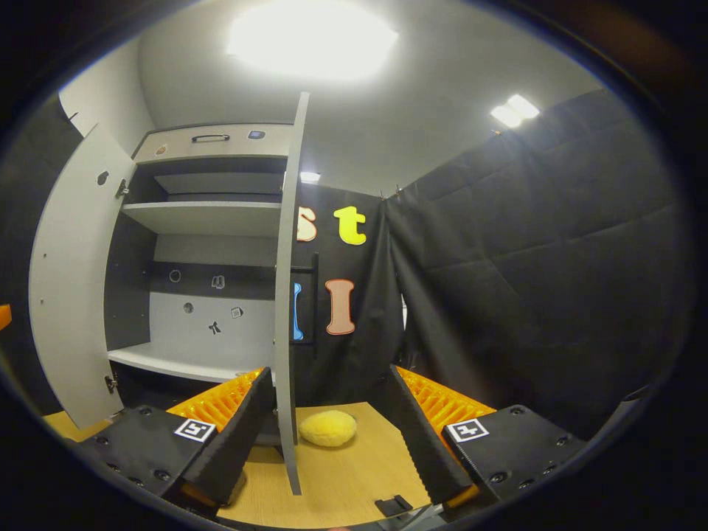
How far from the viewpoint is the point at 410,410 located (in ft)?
0.318

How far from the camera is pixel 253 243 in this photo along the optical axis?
0.741 m

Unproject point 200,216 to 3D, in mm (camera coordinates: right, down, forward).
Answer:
(-421, -159, 541)

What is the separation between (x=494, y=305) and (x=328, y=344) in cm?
76.8

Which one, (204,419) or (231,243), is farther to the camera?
(231,243)

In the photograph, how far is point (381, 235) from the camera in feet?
4.419

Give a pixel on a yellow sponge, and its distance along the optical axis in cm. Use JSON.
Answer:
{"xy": [327, 428], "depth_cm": 57.4}

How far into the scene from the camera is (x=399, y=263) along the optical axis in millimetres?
1240

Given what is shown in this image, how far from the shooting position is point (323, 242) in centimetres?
118.9

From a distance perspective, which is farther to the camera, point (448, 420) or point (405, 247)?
point (405, 247)

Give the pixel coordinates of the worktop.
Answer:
[344,473]

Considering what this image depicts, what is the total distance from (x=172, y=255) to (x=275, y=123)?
0.610 metres

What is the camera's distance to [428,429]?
0.243 feet

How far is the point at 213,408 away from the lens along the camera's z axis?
8.1 centimetres

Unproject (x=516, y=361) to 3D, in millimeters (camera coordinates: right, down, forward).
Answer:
(549, 346, 581)

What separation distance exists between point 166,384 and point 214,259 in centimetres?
54.0

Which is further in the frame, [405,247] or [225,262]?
[405,247]

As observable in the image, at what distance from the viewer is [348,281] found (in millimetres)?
1188

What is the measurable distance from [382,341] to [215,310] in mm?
825
